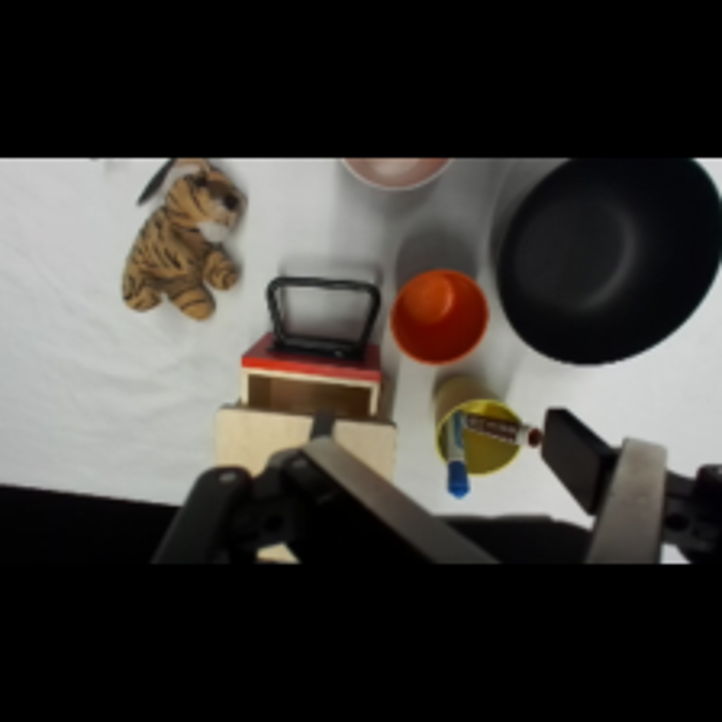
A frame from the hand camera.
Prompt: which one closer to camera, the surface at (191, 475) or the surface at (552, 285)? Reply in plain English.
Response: Weighing the surface at (191, 475) against the surface at (552, 285) for camera distance, the nearer is the surface at (552, 285).

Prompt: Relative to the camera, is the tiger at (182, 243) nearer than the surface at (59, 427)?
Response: yes

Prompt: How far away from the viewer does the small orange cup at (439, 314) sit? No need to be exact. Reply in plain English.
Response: In this image, the depth of the small orange cup at (439, 314) is roughly 39 cm.

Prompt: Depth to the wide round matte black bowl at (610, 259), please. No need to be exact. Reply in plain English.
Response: The distance between the lens and the wide round matte black bowl at (610, 259) is 37 cm.

